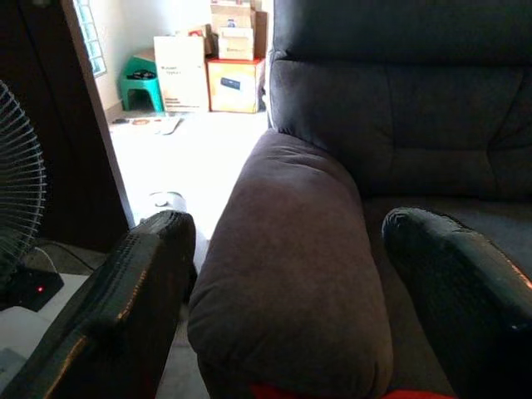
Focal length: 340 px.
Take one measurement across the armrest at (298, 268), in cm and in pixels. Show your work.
Real size ≈ 25.6 cm
Opposite edges: (211, 243), (381, 293)
Size in pixels = √((381 − 211)² + (293 − 243)²) = 177 px
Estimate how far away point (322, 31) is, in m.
0.739
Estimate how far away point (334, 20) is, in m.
0.727
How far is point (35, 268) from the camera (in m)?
0.712
